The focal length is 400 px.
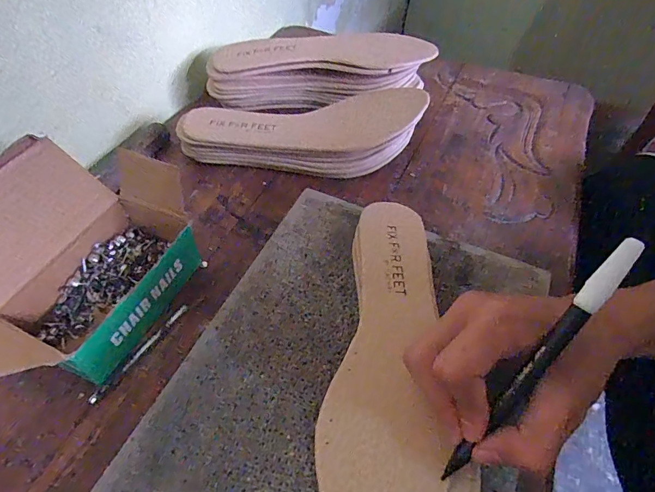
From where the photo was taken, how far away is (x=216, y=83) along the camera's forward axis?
0.445 metres

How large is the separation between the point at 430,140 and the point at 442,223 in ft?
0.410

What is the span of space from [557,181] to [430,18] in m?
0.859

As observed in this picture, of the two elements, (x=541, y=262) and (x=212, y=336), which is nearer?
(x=212, y=336)

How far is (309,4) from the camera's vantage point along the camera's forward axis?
2.250ft

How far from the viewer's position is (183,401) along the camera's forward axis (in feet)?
0.835

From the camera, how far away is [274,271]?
0.319 meters

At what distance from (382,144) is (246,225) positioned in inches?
5.79

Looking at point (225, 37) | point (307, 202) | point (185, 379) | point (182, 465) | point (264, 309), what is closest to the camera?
point (182, 465)

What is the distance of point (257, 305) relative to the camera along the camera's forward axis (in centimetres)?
29.8

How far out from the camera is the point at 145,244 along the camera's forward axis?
332mm

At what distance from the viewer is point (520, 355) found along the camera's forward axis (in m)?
0.195

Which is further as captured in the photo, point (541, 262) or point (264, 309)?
point (541, 262)

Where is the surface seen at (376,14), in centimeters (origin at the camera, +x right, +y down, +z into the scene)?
(12.5, -59.4, 103.2)

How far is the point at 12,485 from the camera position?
0.239m

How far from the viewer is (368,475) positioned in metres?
0.216

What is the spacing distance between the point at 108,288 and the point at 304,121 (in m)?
0.240

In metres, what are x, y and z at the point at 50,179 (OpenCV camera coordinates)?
(-0.200, -0.048, 0.290)

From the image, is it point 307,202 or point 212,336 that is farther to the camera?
point 307,202

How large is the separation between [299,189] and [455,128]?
207 mm

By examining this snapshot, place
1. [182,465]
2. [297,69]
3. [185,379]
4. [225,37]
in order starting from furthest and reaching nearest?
1. [225,37]
2. [297,69]
3. [185,379]
4. [182,465]

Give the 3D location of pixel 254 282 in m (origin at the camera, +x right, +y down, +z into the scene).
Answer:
(-0.057, 0.028, 0.311)

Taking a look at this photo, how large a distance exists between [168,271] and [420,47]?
1.163 ft
